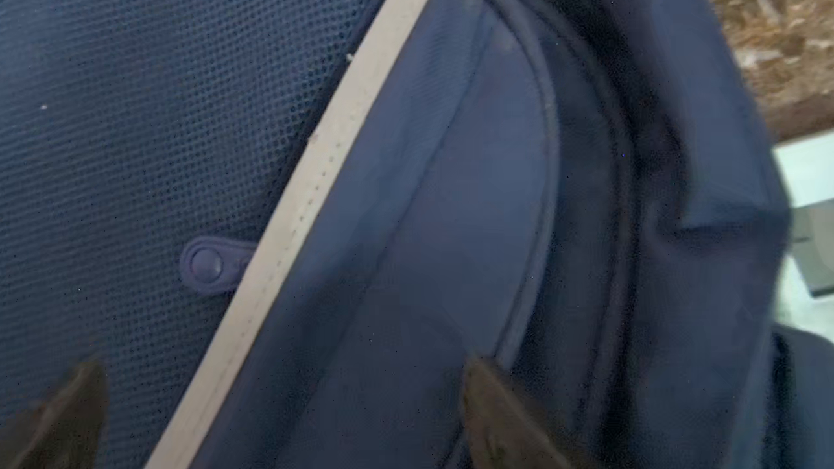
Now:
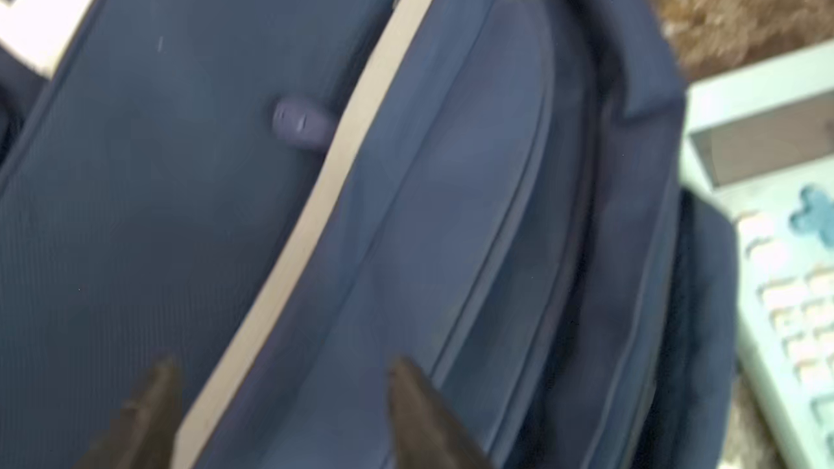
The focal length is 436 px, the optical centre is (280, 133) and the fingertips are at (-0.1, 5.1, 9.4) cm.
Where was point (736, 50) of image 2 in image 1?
out of view
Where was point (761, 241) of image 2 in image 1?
out of view
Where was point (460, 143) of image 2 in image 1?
[431, 266]
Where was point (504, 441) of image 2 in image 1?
out of view
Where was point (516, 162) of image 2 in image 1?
[506, 286]
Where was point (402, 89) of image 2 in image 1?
[351, 185]
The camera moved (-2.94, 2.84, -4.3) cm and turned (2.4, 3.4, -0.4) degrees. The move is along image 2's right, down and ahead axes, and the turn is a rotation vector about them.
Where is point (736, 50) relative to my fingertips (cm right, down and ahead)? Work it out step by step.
Same point in image 1: out of view, so can't triangulate
Depth: about 19.2 cm
Right of the camera: about 20.2 cm
Down from the camera: about -3.4 cm
Offset = (right, down, depth) - fingertips = (20.2, -3.4, 19.2) - (-0.1, 5.1, 9.4) = (20.3, -8.5, 9.8) cm
Would the fingertips close on that exact spot? no
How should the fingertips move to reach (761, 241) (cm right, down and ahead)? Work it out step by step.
Same point in image 1: out of view, so can't triangulate
Depth: about 16.5 cm
Right of the camera: about 18.3 cm
Down from the camera: about 3.8 cm
Offset = (right, down, depth) - fingertips = (18.3, 3.8, 16.5) - (-0.1, 5.1, 9.4) = (18.4, -1.3, 7.1) cm
Would the fingertips close on that exact spot? no
